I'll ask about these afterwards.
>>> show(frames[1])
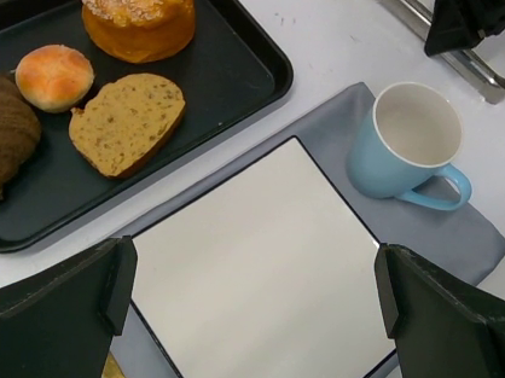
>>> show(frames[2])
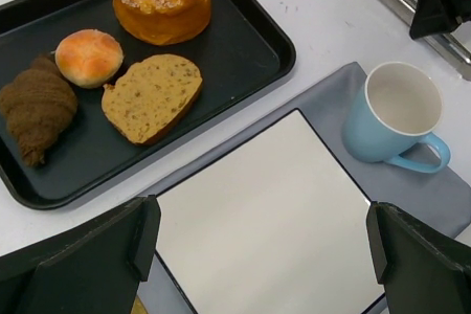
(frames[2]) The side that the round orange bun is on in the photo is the left.
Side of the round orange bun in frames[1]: left.
